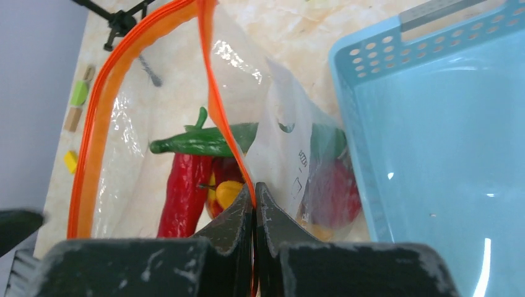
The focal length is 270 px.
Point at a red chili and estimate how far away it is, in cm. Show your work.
Position in the image: (190, 174)
Edges: (166, 193), (205, 201)
Size in pixels = sqrt((205 - 166)^2 + (201 - 193)^2) = 40 px
True size ≈ 2.8 cm
Depth = focal length * true size / size in pixels = 270 * 2.8 / 40 = 18.9 cm
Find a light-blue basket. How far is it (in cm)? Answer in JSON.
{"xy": [431, 90], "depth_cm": 27.9}
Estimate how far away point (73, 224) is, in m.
0.152
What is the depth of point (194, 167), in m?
0.184
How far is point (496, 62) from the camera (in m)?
0.257
